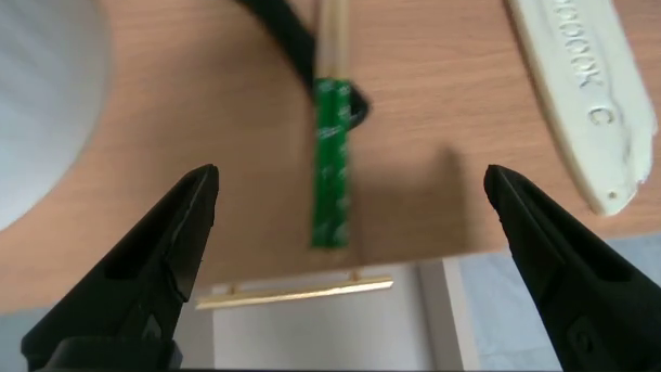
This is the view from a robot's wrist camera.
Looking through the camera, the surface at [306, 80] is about 191 mm away.
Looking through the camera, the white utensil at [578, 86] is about 179 mm away.
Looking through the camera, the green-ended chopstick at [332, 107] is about 177 mm away.
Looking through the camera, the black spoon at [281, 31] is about 193 mm away.
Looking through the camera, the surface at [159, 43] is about 197 mm away.
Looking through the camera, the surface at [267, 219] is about 178 mm away.
